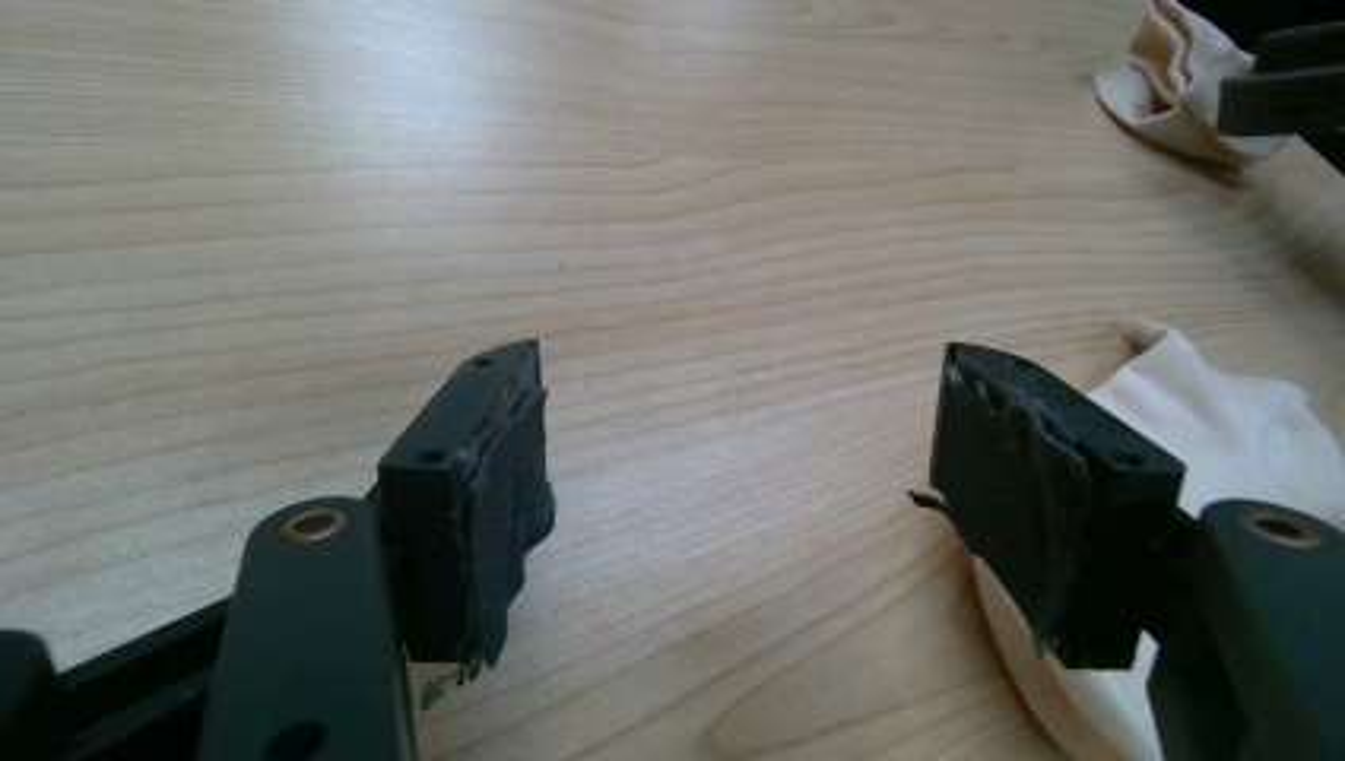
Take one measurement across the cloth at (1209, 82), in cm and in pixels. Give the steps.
Actual span ≈ 5.7 cm
Endpoints: (1162, 146), (1236, 47)
Span in the image = √((1236 - 1162)² + (146 - 47)²) = 124 px
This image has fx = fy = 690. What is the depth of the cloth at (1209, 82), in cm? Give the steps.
Distance from the camera = focal length × actual span / span in the image = 690 × 5.7 / 124 = 31.7 cm
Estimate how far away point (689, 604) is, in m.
0.117
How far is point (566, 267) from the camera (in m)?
0.149
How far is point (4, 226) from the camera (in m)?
0.110
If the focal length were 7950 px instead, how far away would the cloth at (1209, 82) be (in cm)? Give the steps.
Distance from the camera = focal length × actual span / span in the image = 7950 × 5.7 / 124 = 365.4 cm
